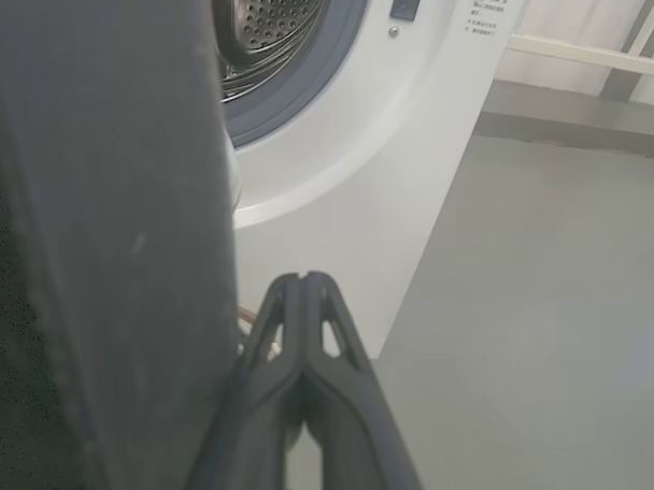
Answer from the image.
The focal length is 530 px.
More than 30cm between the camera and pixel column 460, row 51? yes
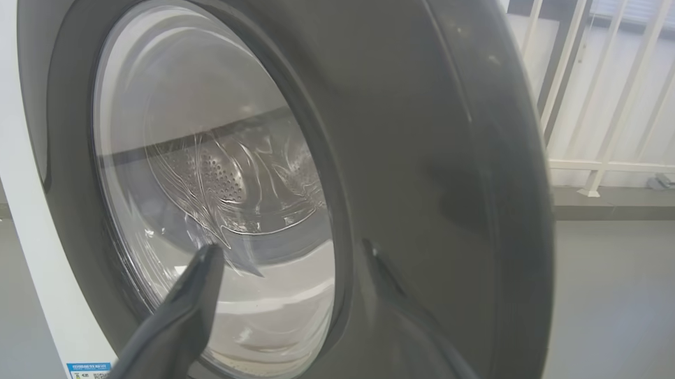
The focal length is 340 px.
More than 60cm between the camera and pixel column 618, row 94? yes
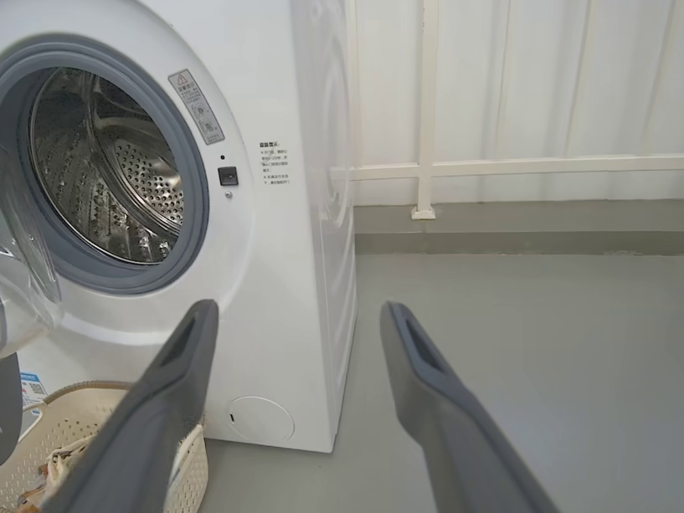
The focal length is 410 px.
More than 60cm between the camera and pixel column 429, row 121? yes
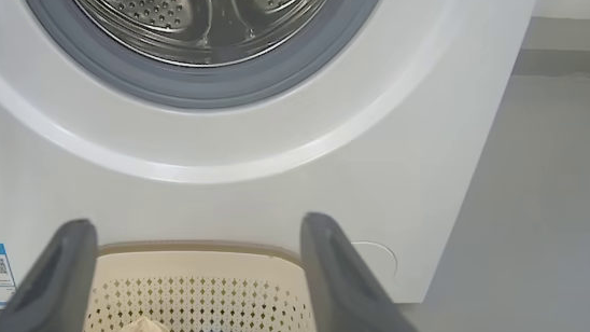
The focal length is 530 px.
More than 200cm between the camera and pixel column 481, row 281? no
